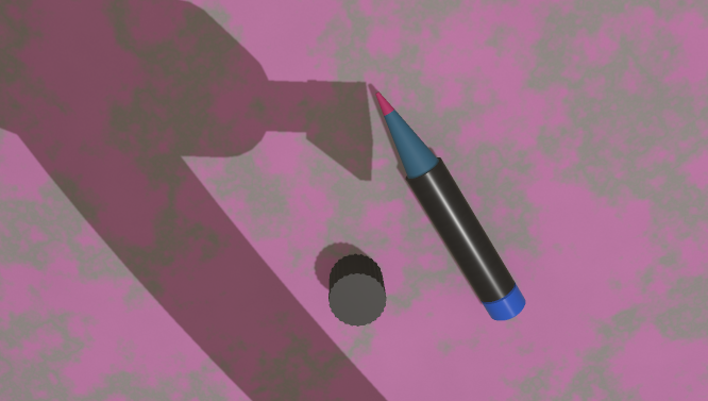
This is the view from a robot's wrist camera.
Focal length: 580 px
What is the true 3D distance from the cap at (356, 290) to the marker at (454, 220)? Approximately 49 millimeters.
Along the viewing direction, how far away is the spot at (677, 374)? Depth: 279 millimeters.
Estimate the distance between the camera and the marker at (454, 220). About 237 millimeters from the camera.
